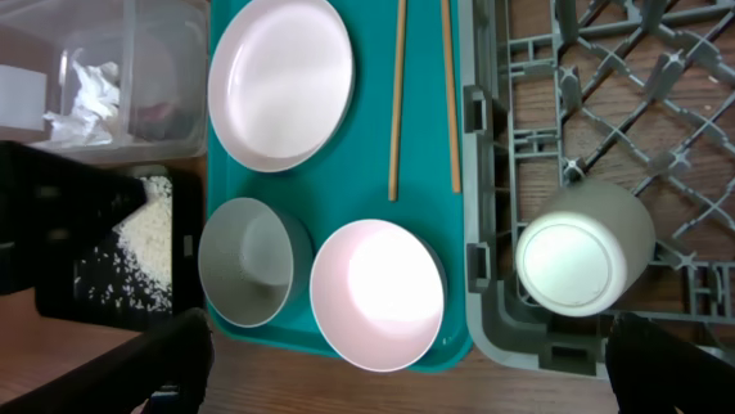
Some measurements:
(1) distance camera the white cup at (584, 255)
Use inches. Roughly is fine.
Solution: ~8 in
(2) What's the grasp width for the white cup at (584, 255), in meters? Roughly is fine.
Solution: ~0.05 m
